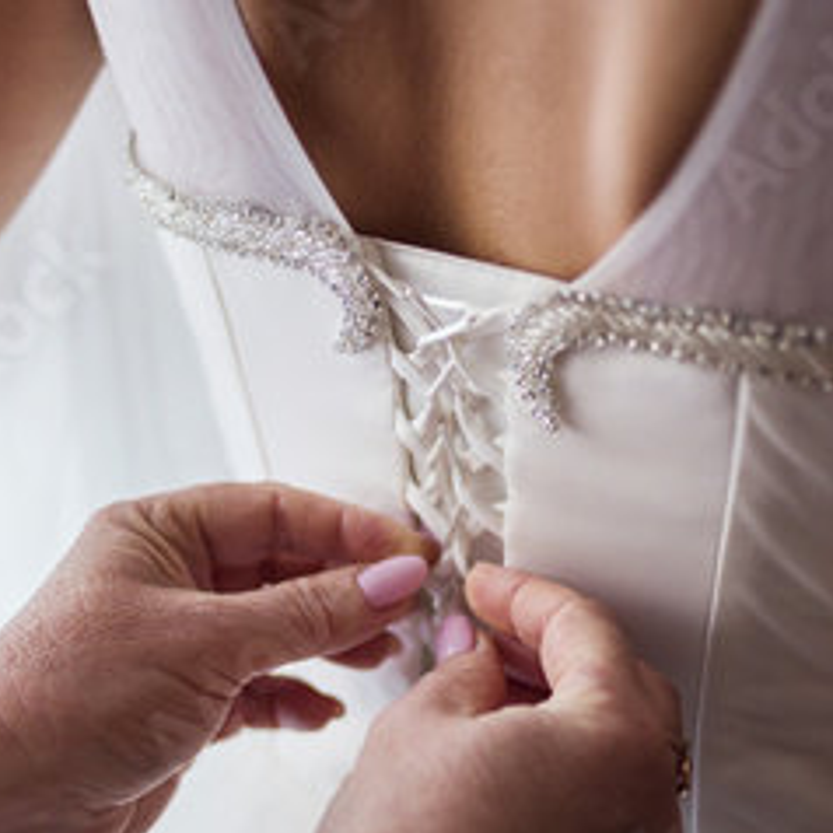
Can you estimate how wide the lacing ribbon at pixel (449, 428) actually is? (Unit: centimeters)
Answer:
3.6 centimeters wide.
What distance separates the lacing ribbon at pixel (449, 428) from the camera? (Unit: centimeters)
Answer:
Depth: 69.8 centimeters.
